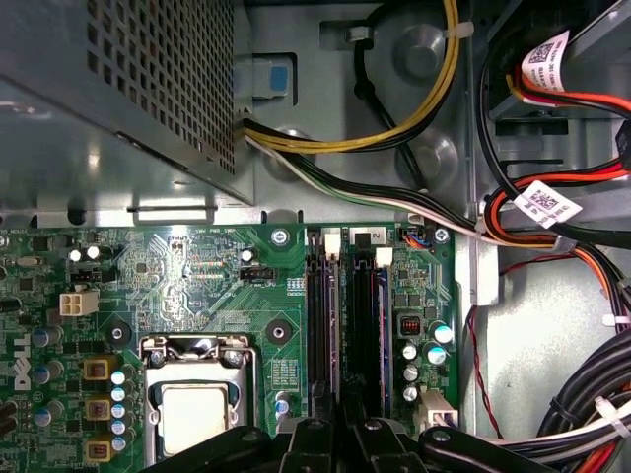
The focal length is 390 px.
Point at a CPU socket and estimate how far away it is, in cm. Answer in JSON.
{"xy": [200, 376], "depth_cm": 17.3}
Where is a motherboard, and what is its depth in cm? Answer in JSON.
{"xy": [152, 339], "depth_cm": 17.6}
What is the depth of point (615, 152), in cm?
17.9
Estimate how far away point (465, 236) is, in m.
0.18
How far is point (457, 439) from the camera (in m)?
0.10
